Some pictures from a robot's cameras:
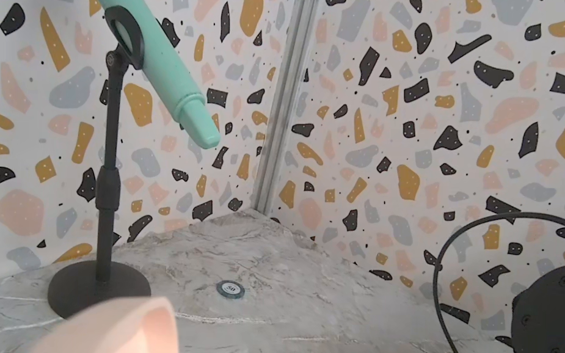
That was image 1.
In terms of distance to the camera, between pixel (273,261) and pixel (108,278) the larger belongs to pixel (273,261).
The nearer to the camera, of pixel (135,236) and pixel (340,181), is pixel (135,236).
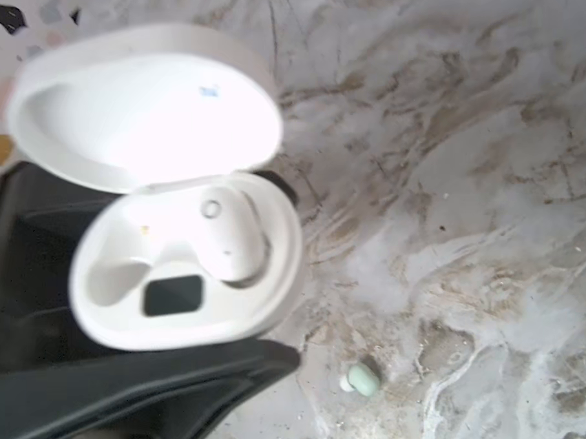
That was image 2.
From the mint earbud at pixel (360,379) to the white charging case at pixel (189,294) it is 20 cm.
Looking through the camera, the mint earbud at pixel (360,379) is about 27 cm away.
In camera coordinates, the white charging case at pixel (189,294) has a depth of 10 cm.
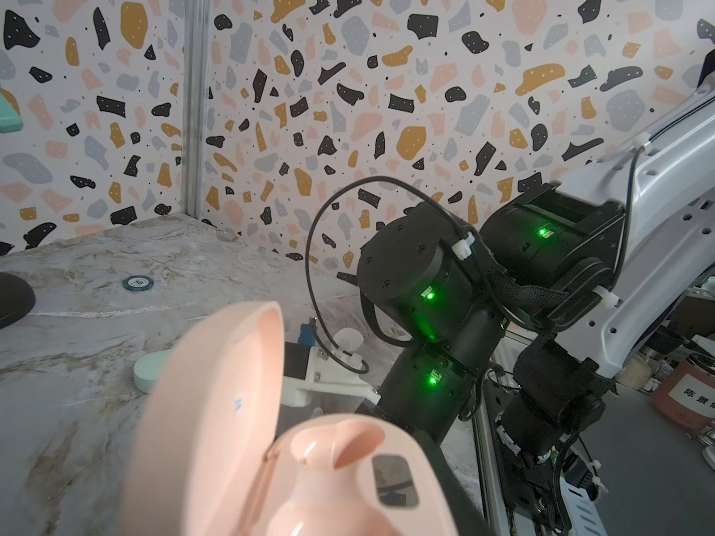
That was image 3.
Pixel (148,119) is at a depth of 60 cm.
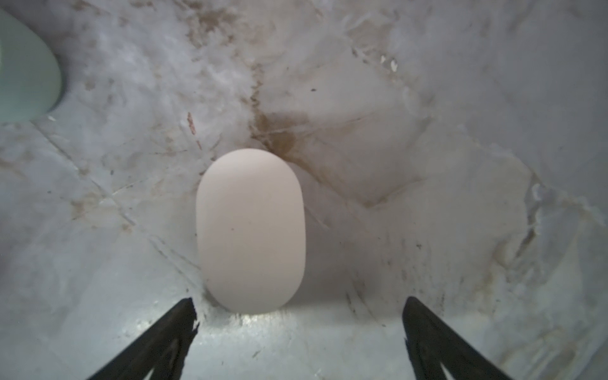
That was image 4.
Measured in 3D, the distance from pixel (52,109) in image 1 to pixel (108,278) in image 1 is 19 cm.
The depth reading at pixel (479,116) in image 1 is 71 cm.
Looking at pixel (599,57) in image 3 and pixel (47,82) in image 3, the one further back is pixel (599,57) in image 3.
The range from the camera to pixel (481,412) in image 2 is 23 cm.
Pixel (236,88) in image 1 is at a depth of 76 cm.
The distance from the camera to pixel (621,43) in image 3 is 52 cm.
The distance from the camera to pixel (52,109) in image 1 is 49 cm.
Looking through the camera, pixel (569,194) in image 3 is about 23 cm away.
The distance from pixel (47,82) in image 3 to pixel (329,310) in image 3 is 53 cm.
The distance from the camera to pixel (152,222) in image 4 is 10 cm.
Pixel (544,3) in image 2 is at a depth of 25 cm.
